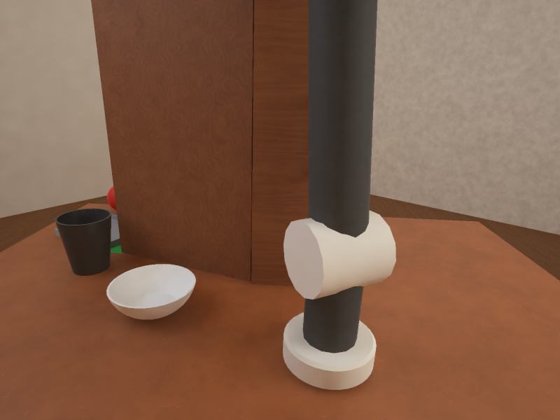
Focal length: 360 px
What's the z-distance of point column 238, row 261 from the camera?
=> 634 millimeters
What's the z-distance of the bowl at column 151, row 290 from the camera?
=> 586 millimeters
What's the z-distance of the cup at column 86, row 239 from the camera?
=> 610 millimeters
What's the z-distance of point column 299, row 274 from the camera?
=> 406 millimeters
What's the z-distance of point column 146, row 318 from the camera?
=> 506 millimeters
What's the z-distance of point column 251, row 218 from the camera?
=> 601 millimeters
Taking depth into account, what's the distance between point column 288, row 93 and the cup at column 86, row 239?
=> 418 millimeters
